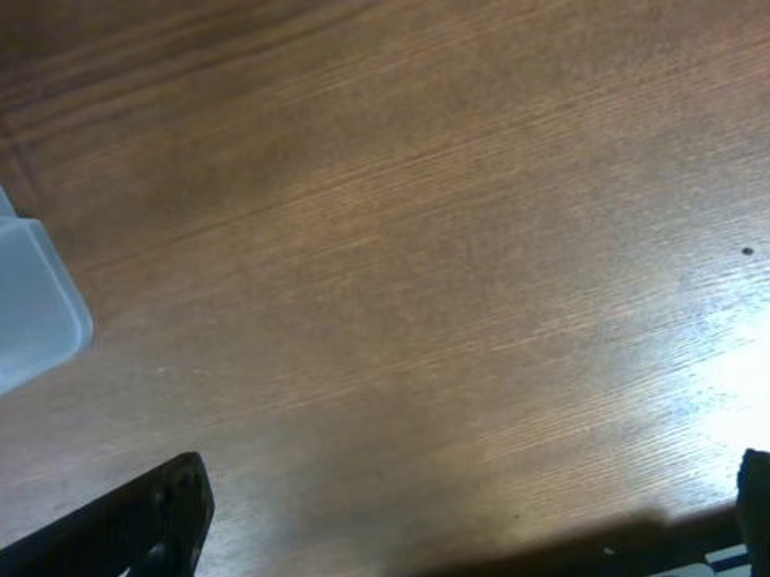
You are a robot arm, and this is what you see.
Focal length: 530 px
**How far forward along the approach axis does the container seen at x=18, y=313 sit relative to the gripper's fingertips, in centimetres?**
18.1 cm

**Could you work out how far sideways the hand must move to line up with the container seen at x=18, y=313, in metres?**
0.244 m left

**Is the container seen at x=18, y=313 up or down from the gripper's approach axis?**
down

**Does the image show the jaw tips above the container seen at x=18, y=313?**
no

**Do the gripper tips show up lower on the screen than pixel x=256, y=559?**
no

